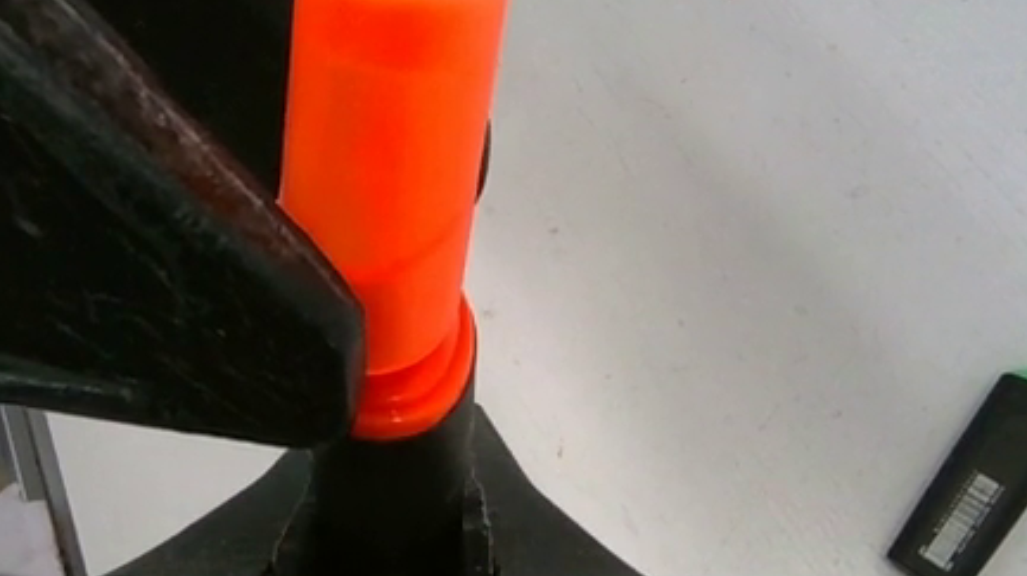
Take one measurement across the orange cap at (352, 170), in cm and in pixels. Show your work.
Real span: about 1.5 cm
Edge pixels: (283, 165), (475, 181)
Span in the image = sqrt((475 - 283)^2 + (181 - 165)^2) = 193 px
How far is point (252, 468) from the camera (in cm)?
39.1
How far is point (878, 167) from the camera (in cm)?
35.7
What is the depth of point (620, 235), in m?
0.380
